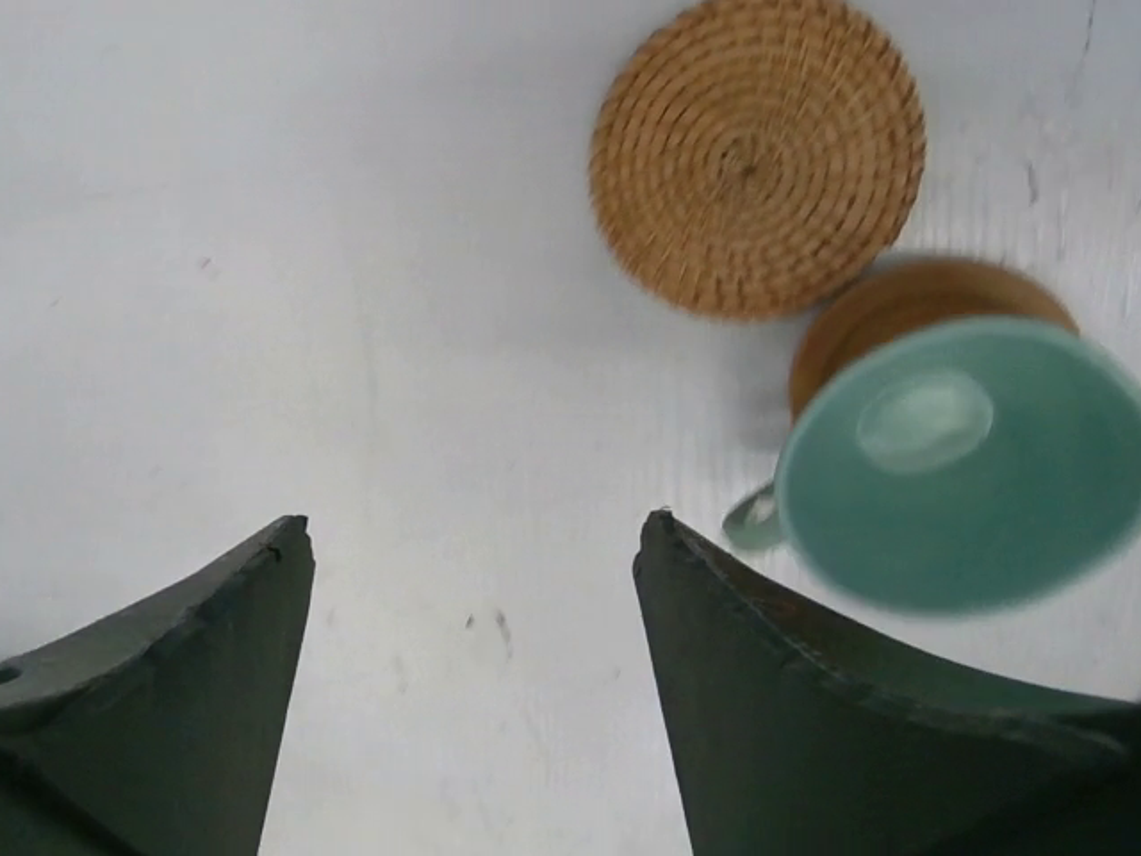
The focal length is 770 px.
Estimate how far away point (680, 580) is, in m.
0.12
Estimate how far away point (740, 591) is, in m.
0.10
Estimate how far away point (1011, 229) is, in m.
0.24
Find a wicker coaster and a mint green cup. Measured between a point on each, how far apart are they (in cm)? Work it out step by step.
Wicker coaster: at (760, 132), depth: about 24.9 cm
Mint green cup: at (965, 482), depth: about 25.3 cm
Difference across the image: about 13.4 cm
Depth difference = 25.3 - 24.9 = 0.4 cm
Straight-line distance = sqrt(difference across the image^2 + depth difference^2) = sqrt(13.4^2 + 0.4^2) = 13.4 cm
